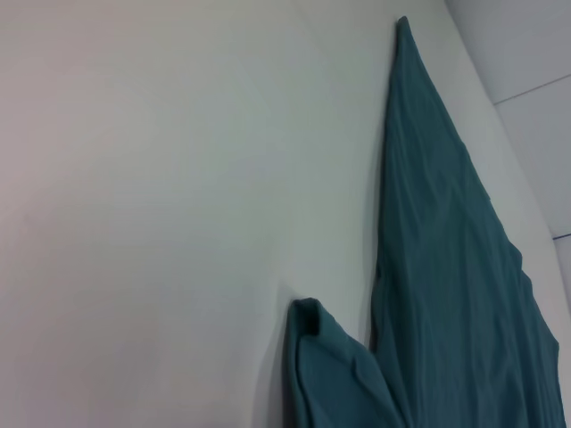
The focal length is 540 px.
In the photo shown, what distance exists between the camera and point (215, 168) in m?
0.22

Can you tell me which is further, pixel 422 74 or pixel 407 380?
pixel 422 74

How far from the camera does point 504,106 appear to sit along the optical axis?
988mm

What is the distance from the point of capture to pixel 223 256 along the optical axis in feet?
0.68

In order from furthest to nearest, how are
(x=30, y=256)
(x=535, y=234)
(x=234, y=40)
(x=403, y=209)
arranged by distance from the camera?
(x=535, y=234) > (x=403, y=209) > (x=234, y=40) > (x=30, y=256)

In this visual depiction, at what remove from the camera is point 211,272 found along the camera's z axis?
19.8cm

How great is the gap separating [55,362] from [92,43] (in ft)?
0.34

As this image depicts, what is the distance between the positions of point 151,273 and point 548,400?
1.882 ft

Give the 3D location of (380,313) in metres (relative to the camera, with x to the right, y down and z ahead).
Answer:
(0.057, 0.054, 0.307)

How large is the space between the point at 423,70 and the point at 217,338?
46.3 centimetres

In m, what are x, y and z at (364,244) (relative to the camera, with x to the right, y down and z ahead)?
(0.051, 0.016, 0.327)

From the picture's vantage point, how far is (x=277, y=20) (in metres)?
0.32

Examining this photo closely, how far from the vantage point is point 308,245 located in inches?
10.48

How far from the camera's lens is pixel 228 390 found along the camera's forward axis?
0.19 meters

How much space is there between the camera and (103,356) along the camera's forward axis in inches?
5.88

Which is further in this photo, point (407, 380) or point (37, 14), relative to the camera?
point (407, 380)

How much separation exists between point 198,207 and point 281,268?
0.06 metres

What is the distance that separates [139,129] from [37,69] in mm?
38

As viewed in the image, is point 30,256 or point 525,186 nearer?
point 30,256

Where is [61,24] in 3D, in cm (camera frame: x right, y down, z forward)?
(-6.9, -6.1, 17.3)

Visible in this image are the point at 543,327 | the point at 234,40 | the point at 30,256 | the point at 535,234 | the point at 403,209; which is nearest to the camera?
the point at 30,256

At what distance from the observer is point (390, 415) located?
25.5 cm

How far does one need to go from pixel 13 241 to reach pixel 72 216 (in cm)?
2.0
